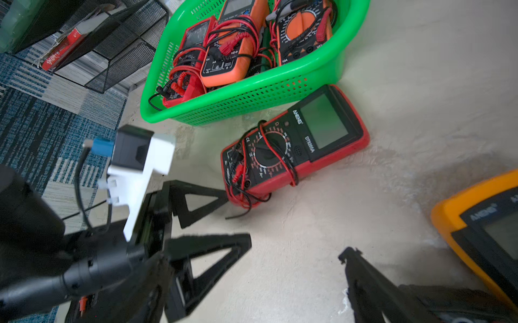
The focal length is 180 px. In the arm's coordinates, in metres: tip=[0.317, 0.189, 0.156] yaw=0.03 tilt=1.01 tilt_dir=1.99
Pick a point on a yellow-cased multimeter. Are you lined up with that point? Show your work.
Yellow-cased multimeter: pixel (470, 221)
Going straight down, the gripper lands at: (320, 257)
Gap right in the image ~ 0.117 m
Gap up in the image ~ 0.026 m
Image right, in the arm's axes = (cos(yaw), sin(yaw)) = (cos(0.03), sin(0.03)) = (1.000, 0.030)
Image up, in the arm's axes = (-sin(yaw), cos(yaw)) = (-0.030, 1.000)
Move = gap right * image right + gap up * image up = 0.117 * (1.000, 0.030) + 0.026 * (-0.030, 1.000) = (0.116, 0.030) m
Target = tip + move = (0.317, 0.189) + (0.116, 0.030) = (0.433, 0.219) m
Distance to move = sqrt(0.116**2 + 0.030**2) = 0.120 m
Lined up (within 0.02 m)? 0.120 >= 0.02, so no
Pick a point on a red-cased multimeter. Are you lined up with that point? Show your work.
Red-cased multimeter: pixel (319, 131)
Going straight down, the gripper lands at: (320, 257)
Gap right in the image ~ 0.025 m
Gap up in the image ~ 0.124 m
Image right, in the arm's axes = (cos(yaw), sin(yaw)) = (cos(0.03), sin(0.03)) = (1.000, 0.030)
Image up, in the arm's axes = (-sin(yaw), cos(yaw)) = (-0.030, 1.000)
Move = gap right * image right + gap up * image up = 0.025 * (1.000, 0.030) + 0.124 * (-0.030, 1.000) = (0.021, 0.125) m
Target = tip + move = (0.317, 0.189) + (0.021, 0.125) = (0.338, 0.314) m
Distance to move = sqrt(0.021**2 + 0.125**2) = 0.127 m
Lined up (within 0.02 m)? 0.127 >= 0.02, so no
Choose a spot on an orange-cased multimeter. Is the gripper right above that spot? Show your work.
Orange-cased multimeter: pixel (232, 48)
Going straight down, the gripper lands at: (320, 257)
Gap right in the image ~ -0.067 m
Gap up in the image ~ 0.256 m
Image right, in the arm's axes = (cos(yaw), sin(yaw)) = (cos(0.03), sin(0.03)) = (1.000, 0.030)
Image up, in the arm's axes = (-sin(yaw), cos(yaw)) = (-0.030, 1.000)
Move = gap right * image right + gap up * image up = -0.067 * (1.000, 0.030) + 0.256 * (-0.030, 1.000) = (-0.075, 0.254) m
Target = tip + move = (0.317, 0.189) + (-0.075, 0.254) = (0.242, 0.443) m
Distance to move = sqrt((-0.075)**2 + 0.254**2) = 0.265 m
Lined up (within 0.02 m)? 0.265 >= 0.02, so no
